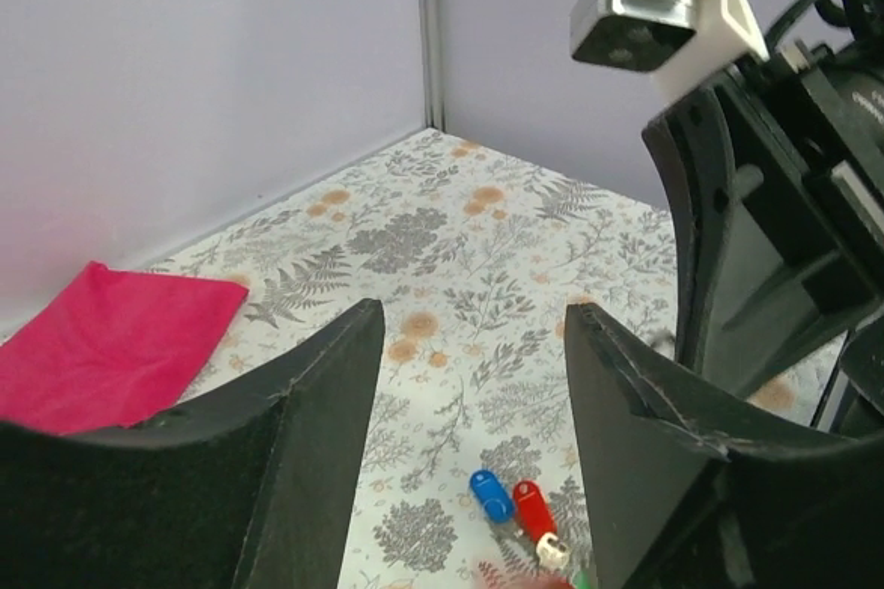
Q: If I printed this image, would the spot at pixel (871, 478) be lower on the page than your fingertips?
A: Yes.
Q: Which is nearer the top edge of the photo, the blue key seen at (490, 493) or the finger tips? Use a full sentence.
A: The finger tips are closer to the top edge than the blue key seen at (490, 493).
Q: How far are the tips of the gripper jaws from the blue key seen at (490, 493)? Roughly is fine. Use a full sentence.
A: Right now, the blue key seen at (490, 493) is 36 cm from the gripper tips.
